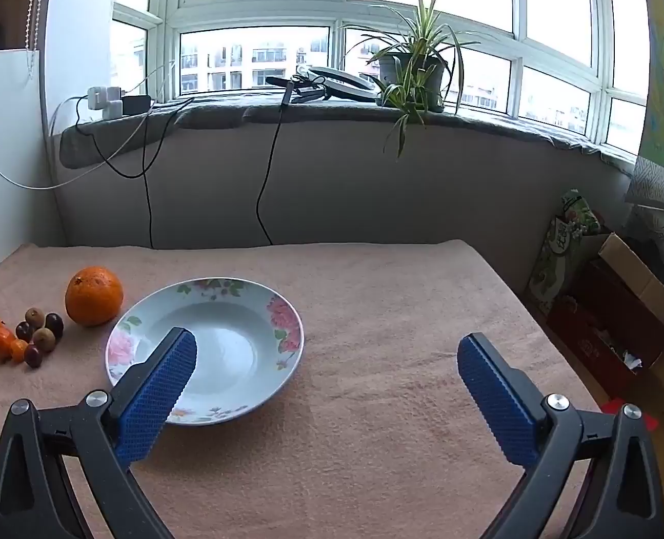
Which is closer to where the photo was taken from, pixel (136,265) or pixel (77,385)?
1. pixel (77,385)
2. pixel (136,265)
1
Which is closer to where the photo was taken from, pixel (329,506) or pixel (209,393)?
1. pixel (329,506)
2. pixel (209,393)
1
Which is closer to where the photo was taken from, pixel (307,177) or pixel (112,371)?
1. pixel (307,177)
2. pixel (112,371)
2
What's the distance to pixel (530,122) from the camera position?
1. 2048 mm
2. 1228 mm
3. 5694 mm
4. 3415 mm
2
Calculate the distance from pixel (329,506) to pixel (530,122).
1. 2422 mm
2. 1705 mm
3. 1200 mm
2
